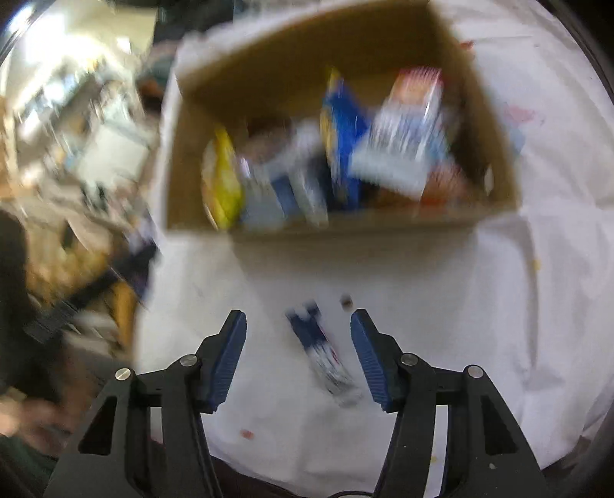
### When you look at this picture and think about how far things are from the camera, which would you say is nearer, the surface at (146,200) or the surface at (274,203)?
That would be the surface at (274,203).

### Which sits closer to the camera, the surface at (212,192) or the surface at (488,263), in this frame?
The surface at (488,263) is nearer the lens.

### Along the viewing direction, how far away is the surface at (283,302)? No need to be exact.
The surface at (283,302) sits about 23 cm away.

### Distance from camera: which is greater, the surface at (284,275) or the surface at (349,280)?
Probably the surface at (284,275).

